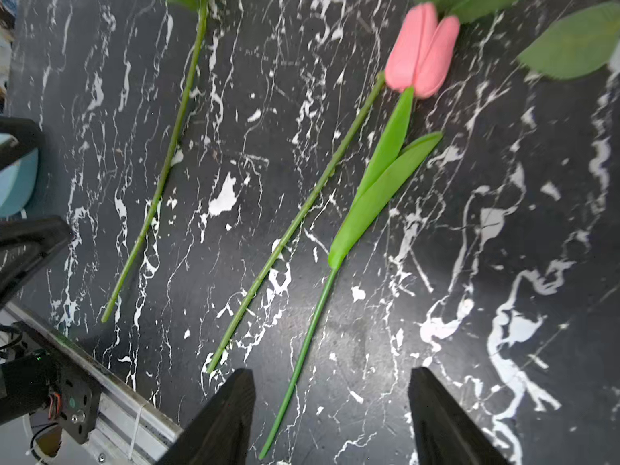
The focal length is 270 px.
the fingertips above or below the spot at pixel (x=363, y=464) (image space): above
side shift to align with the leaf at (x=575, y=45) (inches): right: 5
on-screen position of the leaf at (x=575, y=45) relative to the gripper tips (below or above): above
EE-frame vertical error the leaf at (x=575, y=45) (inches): up: 4
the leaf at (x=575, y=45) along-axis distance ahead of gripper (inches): 5
